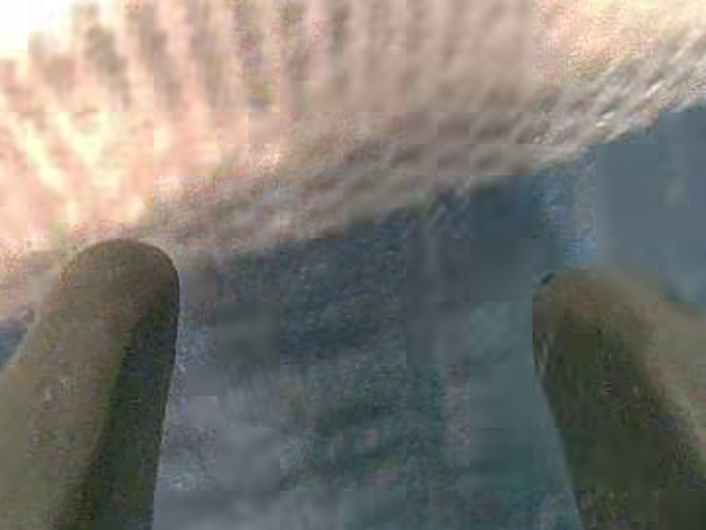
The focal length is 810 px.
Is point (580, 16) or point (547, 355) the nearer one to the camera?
point (547, 355)

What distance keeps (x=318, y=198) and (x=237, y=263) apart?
0.021 m

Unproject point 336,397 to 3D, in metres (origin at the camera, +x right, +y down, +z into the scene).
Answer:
(-0.005, 0.033, 0.205)

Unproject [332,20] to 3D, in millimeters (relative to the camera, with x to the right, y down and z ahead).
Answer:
(-3, -36, 117)

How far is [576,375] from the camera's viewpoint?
0.090 m

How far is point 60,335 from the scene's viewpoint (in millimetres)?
71

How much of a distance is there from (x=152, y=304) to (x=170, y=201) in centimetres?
5.1

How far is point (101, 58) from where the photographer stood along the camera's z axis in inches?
4.22

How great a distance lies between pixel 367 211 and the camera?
0.153 meters

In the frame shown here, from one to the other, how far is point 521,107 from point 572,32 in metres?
0.016

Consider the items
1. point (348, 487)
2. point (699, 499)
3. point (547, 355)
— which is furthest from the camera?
point (348, 487)

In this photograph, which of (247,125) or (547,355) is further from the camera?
(247,125)

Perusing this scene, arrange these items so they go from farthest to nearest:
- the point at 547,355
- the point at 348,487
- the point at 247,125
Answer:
the point at 348,487 → the point at 247,125 → the point at 547,355

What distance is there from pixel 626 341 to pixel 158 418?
52 millimetres

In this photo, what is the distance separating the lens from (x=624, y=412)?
0.078 metres

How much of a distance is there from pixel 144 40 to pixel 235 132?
24 millimetres

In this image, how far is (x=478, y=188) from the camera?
0.162m

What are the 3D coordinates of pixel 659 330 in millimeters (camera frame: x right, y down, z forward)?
(29, 6, 79)

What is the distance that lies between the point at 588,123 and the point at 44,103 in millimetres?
104

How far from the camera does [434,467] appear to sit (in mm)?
237

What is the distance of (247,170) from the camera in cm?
13.4

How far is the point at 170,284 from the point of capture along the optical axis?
10.1cm

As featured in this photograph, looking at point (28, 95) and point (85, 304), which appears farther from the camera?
point (28, 95)
